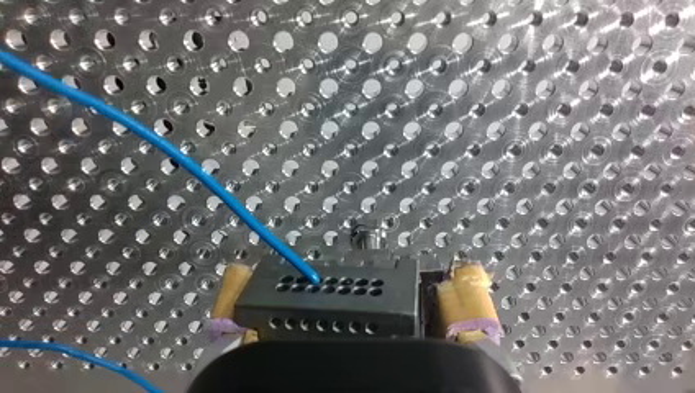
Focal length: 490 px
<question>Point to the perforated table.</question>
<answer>(533, 123)</answer>
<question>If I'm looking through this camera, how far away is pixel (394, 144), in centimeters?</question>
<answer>24.1cm</answer>
